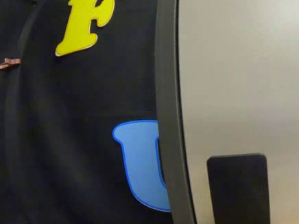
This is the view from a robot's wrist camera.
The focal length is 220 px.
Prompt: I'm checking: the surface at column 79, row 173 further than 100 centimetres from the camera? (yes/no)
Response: no

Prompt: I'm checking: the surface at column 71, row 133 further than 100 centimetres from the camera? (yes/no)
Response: no

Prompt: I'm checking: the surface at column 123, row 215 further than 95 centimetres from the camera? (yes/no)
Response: no

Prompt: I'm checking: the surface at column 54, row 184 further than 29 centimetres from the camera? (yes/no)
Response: yes

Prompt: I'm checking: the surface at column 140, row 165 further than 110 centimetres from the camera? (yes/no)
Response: no

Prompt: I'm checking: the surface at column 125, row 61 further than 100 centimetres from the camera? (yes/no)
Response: no

